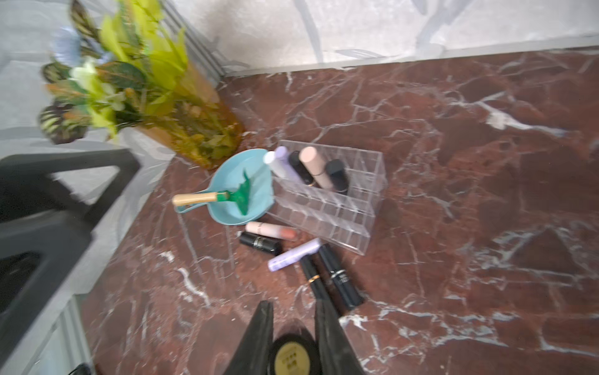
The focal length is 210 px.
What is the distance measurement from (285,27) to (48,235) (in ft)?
1.688

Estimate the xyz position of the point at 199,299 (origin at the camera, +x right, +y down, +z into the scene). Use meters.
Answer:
(-0.158, 0.175, 0.359)

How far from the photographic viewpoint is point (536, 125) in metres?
0.234

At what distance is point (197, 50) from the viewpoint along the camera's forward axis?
0.632m

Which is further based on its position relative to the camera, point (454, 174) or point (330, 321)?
point (454, 174)

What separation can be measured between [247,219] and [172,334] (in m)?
0.219

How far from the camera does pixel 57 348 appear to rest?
496 mm

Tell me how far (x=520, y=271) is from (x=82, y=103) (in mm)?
587

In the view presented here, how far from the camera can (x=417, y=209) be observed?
0.257 metres

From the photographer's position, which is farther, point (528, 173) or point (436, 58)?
point (436, 58)

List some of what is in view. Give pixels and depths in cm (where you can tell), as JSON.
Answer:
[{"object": "clear organizer", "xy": [324, 213]}, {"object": "green rake", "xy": [241, 195], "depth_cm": 38.5}, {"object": "teal bowl", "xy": [233, 176], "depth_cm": 44.1}, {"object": "black lipstick", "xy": [292, 357], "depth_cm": 6.8}]

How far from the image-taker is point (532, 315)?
0.182 metres

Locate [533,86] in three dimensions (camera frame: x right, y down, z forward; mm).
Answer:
(288, -114, 251)

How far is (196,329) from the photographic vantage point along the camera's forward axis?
0.338 m

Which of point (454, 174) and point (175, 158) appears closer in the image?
point (454, 174)

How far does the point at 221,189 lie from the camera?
0.433 meters

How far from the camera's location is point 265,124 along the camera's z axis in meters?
0.466

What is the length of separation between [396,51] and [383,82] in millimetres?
83
